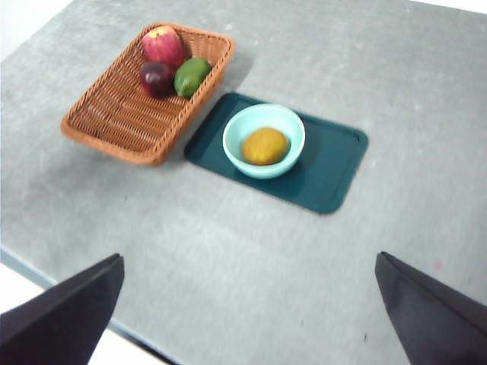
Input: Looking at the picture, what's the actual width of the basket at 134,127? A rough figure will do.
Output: 7 inches
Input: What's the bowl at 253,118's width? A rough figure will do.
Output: 5 inches
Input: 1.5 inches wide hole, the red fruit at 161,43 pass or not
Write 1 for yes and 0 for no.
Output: 0
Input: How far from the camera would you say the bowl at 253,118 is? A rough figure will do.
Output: 21 inches
